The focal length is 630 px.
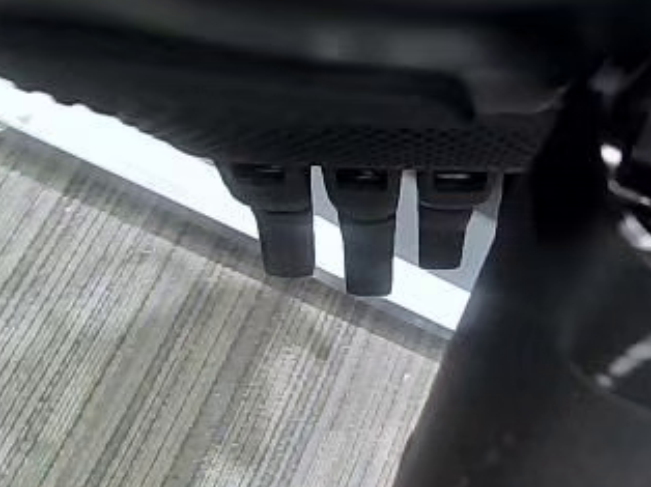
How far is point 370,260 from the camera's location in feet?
0.585

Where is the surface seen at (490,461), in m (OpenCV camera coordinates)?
(0.018, 0.023, 0.065)

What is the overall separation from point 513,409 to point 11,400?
1.904 ft

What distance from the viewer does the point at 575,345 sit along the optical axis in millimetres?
57

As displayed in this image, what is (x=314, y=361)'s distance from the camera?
2.011ft

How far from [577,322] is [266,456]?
22.35 inches

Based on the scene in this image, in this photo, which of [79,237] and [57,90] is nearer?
[57,90]

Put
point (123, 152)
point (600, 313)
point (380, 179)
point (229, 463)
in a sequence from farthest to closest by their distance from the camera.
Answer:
point (229, 463), point (123, 152), point (380, 179), point (600, 313)

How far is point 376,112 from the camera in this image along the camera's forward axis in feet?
0.218

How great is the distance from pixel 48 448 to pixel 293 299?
23.4 centimetres

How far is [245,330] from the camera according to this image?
1.996 feet

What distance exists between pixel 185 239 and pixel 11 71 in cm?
55.5

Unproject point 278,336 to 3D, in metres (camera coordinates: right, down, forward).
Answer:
(-0.042, 0.089, 0.612)

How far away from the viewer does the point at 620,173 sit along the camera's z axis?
5.7cm

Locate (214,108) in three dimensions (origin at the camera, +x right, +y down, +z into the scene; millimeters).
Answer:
(-11, -14, 71)

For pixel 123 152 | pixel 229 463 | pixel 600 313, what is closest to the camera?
pixel 600 313

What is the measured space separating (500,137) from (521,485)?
0.038m

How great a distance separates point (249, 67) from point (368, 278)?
0.132m

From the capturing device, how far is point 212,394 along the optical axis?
1.938 feet

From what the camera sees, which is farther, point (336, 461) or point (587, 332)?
point (336, 461)

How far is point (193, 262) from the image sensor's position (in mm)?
615

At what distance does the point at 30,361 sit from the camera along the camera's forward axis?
0.573m

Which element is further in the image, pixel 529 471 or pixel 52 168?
pixel 52 168
